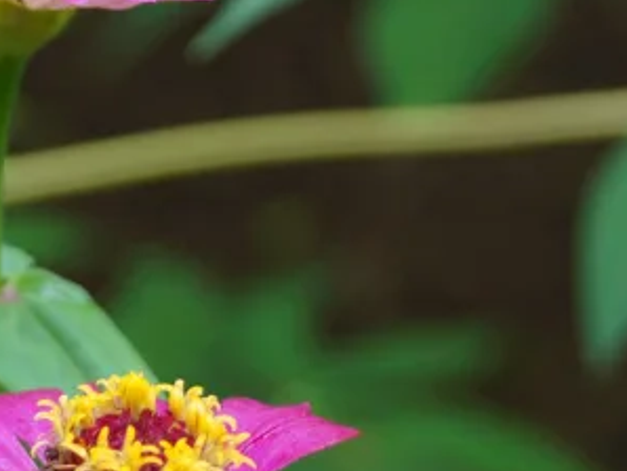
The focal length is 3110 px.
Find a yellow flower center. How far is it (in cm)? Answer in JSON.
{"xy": [142, 442], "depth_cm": 31.2}
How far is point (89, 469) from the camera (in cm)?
30.8
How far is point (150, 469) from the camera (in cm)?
30.6
